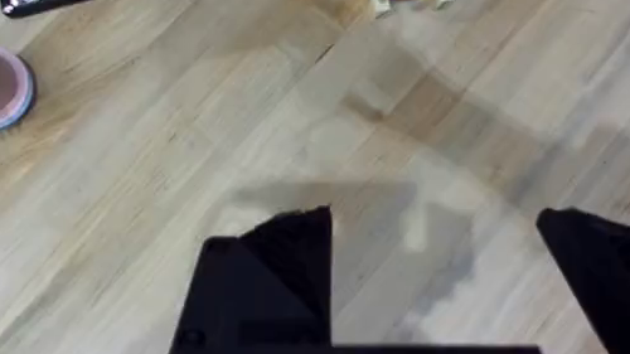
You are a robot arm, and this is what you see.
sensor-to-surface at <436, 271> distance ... 44 cm
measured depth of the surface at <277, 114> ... 46 cm
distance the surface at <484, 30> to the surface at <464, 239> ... 22 cm
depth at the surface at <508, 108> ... 46 cm
